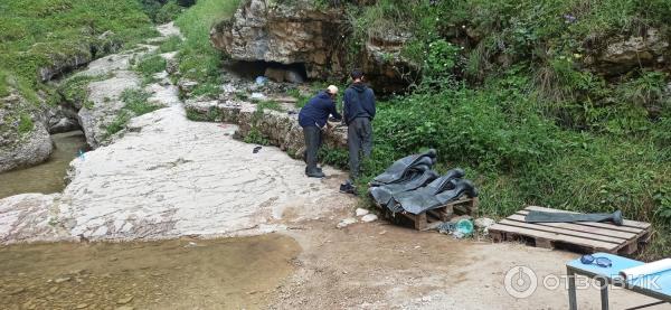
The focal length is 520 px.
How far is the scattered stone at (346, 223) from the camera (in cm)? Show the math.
Opposite edges: (336, 226), (355, 218)
Physical size ≈ 27.3 cm
Size in the image = √((355 − 336)² + (226 − 218)²) = 21 px
Depth = focal length × physical size / size in the image = 520 × 27.3 / 21 = 676.0 cm
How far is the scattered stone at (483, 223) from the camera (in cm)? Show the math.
Opposite edges: (474, 224), (495, 221)
Physical size ≈ 24.5 cm
Size in the image = √((495 − 474)² + (224 − 221)²) = 21 px
Depth = focal length × physical size / size in the image = 520 × 24.5 / 21 = 606.7 cm
